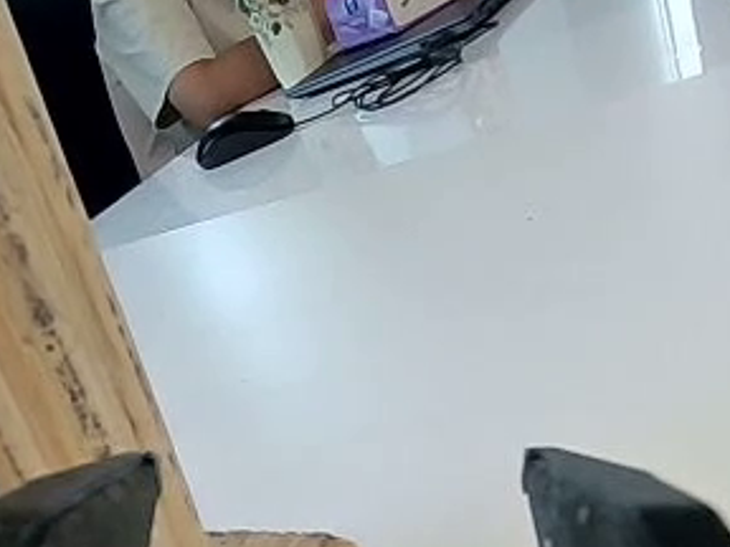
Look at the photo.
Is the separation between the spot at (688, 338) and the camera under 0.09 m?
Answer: No
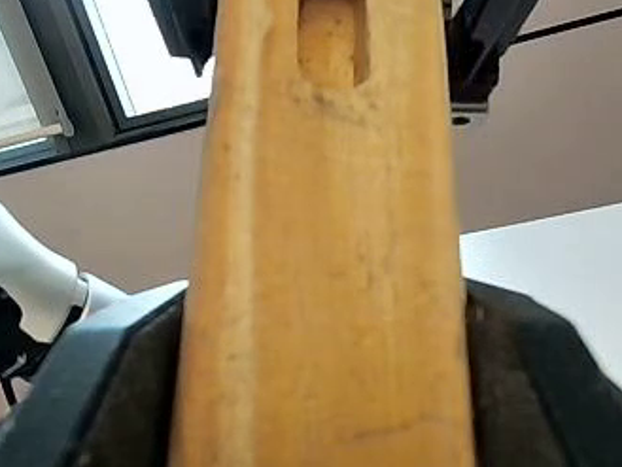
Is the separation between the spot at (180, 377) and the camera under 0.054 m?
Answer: No
